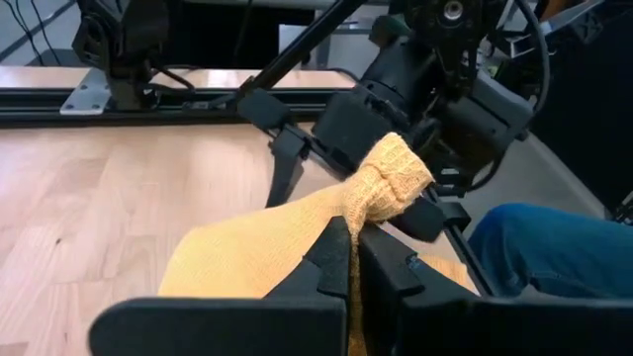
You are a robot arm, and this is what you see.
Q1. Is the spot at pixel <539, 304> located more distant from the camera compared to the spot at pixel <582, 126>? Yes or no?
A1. no

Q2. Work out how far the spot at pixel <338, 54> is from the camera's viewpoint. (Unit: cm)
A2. 217.5

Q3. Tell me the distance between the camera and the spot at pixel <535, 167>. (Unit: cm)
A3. 183.7

